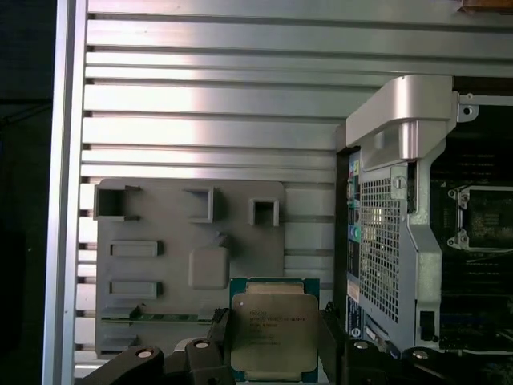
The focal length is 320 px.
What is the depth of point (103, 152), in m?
0.378
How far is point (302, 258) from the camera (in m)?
0.377
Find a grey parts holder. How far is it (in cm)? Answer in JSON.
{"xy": [168, 262], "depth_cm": 36.9}
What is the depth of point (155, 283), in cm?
35.7
